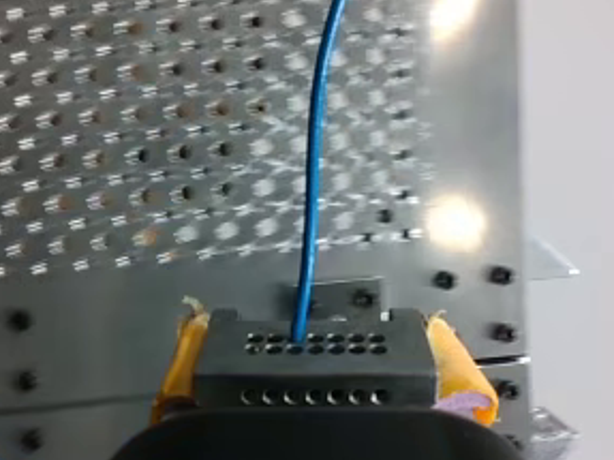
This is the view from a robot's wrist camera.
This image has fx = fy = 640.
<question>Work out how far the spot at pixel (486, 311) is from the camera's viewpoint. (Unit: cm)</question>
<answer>33.3</answer>
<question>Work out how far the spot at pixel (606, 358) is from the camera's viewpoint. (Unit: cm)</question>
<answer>34.9</answer>
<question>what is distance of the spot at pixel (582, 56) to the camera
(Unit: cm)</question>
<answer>33.5</answer>
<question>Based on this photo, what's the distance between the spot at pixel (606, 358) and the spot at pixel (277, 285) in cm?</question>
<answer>18.4</answer>
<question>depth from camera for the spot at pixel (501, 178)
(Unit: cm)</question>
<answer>33.1</answer>
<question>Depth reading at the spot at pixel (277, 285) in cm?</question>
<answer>32.5</answer>
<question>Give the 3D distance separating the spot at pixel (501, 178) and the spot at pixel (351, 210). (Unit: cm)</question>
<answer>7.8</answer>
